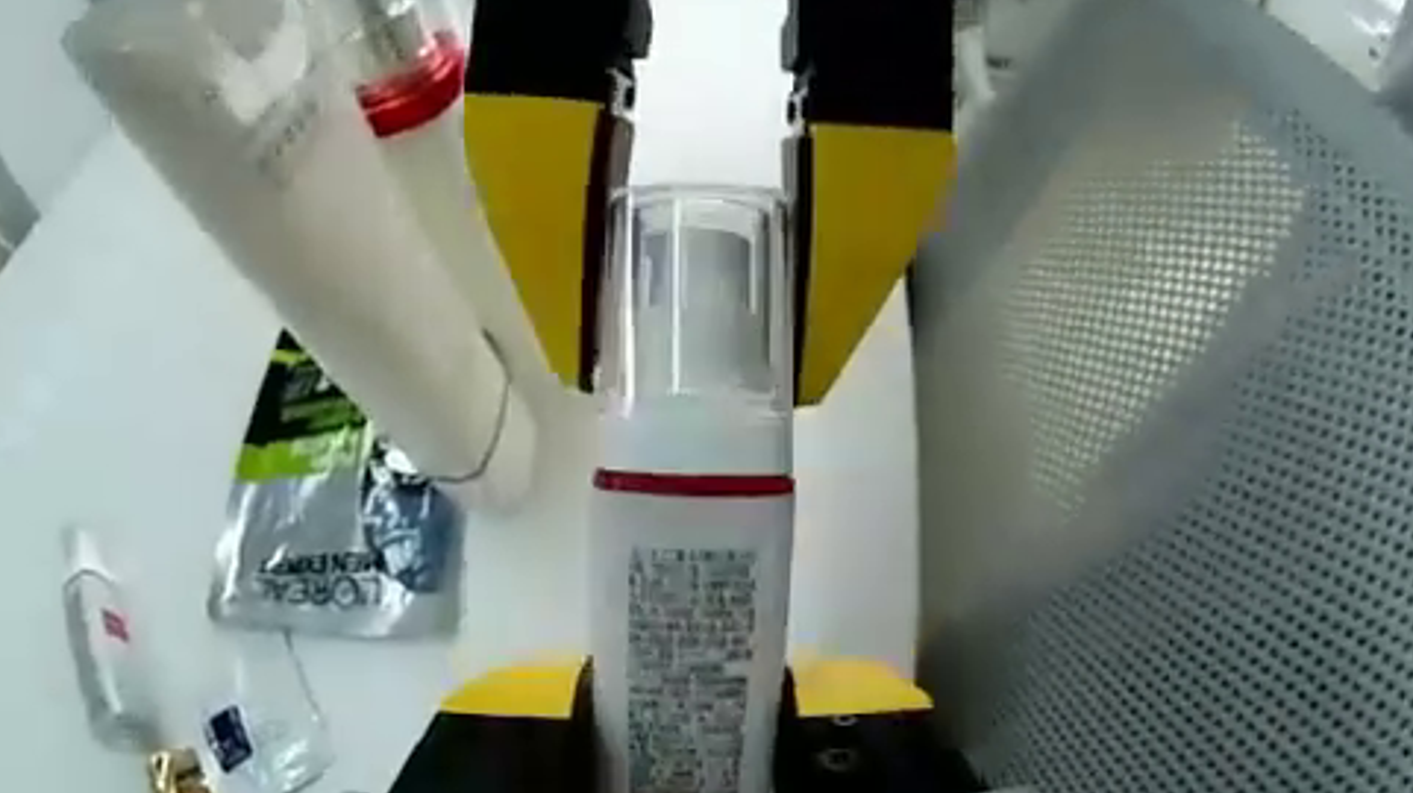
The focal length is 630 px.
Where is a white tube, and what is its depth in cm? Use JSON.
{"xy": [694, 489], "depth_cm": 7.9}
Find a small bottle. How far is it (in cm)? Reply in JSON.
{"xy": [392, 33], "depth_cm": 12.1}
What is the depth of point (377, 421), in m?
0.149
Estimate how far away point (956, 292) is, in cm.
22.6
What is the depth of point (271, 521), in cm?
21.1
